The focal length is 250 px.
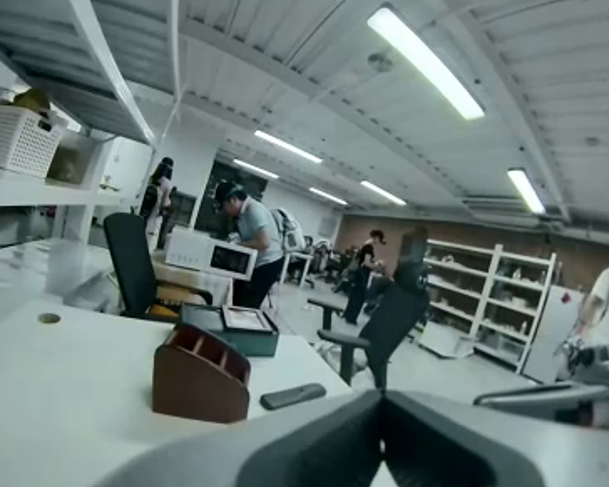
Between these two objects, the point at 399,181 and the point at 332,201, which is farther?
the point at 332,201

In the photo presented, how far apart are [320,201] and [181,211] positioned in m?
2.808

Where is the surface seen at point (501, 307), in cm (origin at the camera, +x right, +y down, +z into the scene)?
(325.6, 105.9, 330.9)

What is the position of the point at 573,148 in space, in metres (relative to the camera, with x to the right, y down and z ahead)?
(2.668, -1.105, 1.608)

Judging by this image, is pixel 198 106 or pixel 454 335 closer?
pixel 454 335

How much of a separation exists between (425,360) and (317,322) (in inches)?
61.17

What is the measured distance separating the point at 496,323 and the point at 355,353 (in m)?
3.564

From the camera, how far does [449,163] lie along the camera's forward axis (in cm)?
332.4

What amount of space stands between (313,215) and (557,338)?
193.53 inches

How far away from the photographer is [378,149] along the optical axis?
3.891 meters

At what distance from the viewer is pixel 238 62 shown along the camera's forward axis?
112.94 inches

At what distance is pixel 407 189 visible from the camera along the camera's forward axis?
16.071ft

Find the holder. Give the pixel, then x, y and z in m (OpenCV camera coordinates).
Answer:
(203, 375), at (-0.162, 0.194, 0.359)

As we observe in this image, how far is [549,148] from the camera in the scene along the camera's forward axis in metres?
1.840

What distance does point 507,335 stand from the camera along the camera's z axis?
2.976m

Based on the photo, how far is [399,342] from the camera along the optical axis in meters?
1.132

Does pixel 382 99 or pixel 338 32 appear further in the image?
pixel 382 99

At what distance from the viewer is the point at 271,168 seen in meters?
5.283
